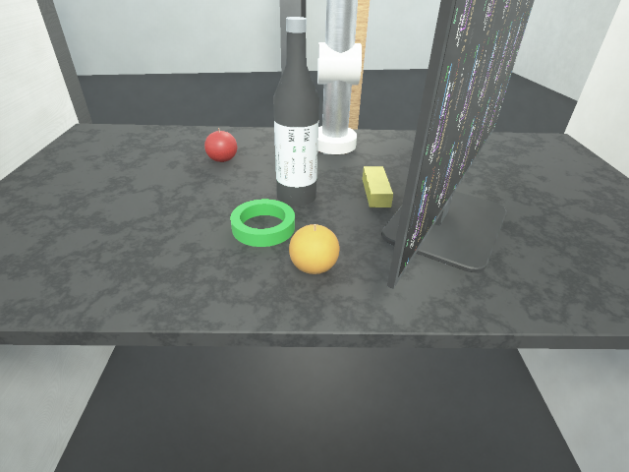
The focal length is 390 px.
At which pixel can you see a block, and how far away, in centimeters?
[377, 187], 72.3 centimeters

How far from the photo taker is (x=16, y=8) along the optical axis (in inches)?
31.53

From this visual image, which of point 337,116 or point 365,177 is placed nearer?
point 365,177

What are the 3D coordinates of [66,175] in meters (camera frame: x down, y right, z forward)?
(-0.123, -0.505, 0.789)

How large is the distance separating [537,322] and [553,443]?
2.510 feet

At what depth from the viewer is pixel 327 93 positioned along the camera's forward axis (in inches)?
33.19

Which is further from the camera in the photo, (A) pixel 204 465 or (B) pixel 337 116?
(A) pixel 204 465

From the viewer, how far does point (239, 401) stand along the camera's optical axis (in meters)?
1.101

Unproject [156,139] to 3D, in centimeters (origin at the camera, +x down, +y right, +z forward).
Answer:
(-23.7, -38.6, 94.7)

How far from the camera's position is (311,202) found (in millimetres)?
727

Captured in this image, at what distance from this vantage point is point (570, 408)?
101.8 cm

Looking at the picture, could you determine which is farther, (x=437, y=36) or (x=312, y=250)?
(x=312, y=250)

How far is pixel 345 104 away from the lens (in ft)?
2.803

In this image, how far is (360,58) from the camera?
0.789 meters

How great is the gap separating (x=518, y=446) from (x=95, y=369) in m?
1.191

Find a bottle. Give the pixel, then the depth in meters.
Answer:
(296, 122), 0.623 meters

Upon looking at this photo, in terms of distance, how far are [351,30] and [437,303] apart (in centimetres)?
56.7

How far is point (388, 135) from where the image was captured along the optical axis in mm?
1005

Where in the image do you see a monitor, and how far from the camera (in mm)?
[454, 136], 444 mm

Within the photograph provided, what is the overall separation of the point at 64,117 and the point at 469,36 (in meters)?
0.989
